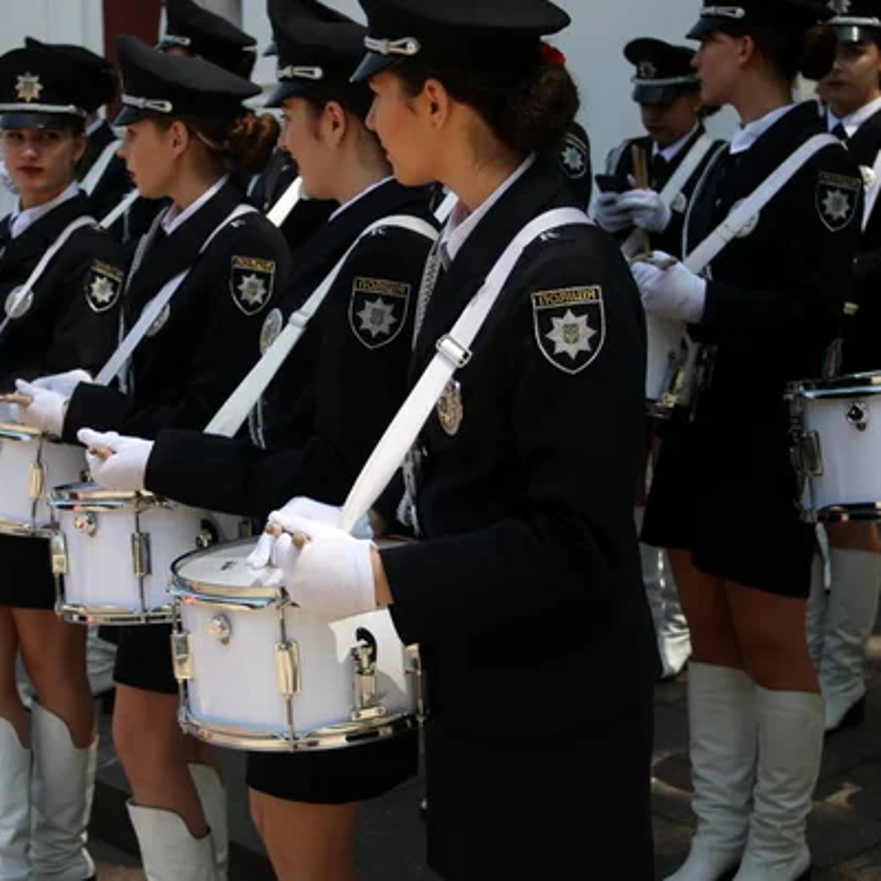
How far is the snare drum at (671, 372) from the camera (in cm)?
374.0
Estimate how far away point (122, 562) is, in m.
3.365
